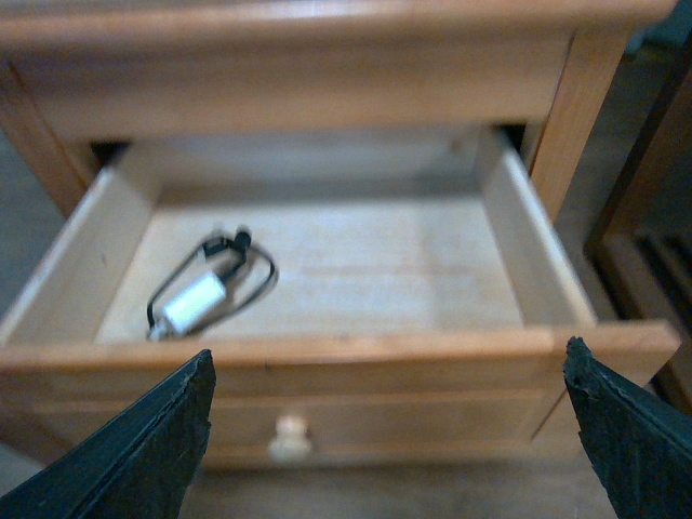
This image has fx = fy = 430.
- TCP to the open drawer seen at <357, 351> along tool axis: 0.077 m
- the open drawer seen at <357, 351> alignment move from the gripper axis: 0.003 m to the left, then 0.065 m down
